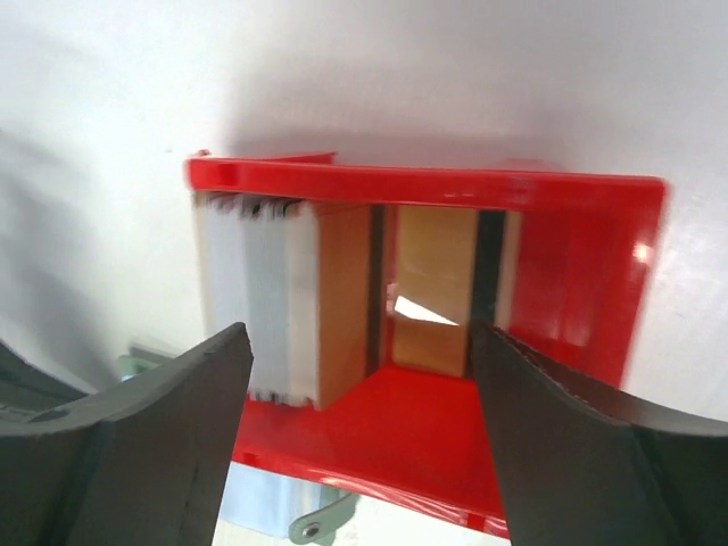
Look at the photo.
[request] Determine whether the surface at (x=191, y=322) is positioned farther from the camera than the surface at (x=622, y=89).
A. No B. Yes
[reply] B. Yes
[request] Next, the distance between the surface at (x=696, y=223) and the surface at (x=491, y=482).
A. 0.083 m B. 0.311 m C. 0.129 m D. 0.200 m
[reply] C. 0.129 m
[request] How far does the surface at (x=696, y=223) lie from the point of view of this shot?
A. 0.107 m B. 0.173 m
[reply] B. 0.173 m
